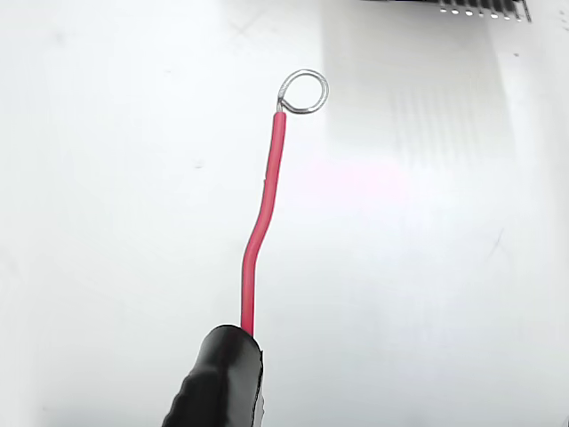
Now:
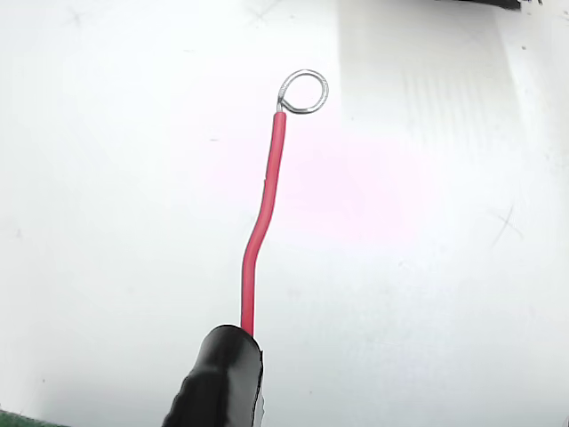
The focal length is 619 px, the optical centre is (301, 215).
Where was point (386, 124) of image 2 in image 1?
[373, 144]
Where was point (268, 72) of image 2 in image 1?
[253, 91]
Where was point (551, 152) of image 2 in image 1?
[543, 169]
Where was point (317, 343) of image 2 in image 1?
[303, 373]
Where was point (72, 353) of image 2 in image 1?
[69, 383]
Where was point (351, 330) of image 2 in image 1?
[336, 359]
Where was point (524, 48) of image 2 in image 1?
[516, 55]
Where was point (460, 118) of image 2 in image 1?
[450, 136]
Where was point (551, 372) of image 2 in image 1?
[535, 397]
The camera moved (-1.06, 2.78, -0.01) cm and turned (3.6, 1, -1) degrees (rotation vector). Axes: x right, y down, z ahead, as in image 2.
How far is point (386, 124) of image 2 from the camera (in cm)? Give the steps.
Same point in image 1: (373, 144)
Lens distortion: small
Corrected for the turn = (373, 144) rotated by (-3.6, -1, 1) degrees = (363, 184)
Disparity in y = 184 - 124 = 60 px
Pixels from centre = 184 - 215 = -31 px
Depth = (focal length * move down - pixels from centre * move ahead) / disparity = (619 * 2.78 - (-31) * (-0.01)) / 60 = (1720.82 - 0.31) / 60 = 1720.51 / 60 = 28.7 cm
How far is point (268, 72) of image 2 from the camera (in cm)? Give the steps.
Same point in image 1: (253, 91)
Lens distortion: small
Corrected for the turn = (253, 91) rotated by (-3.6, -1, 1) degrees = (244, 130)
Disparity in y = 130 - 72 = 58 px
Pixels from centre = 130 - 215 = -85 px
Depth = (focal length * move down - pixels from centre * move ahead) / disparity = (619 * 2.78 - (-85) * (-0.01)) / 58 = (1720.82 - 0.85) / 58 = 1719.97 / 58 = 29.7 cm
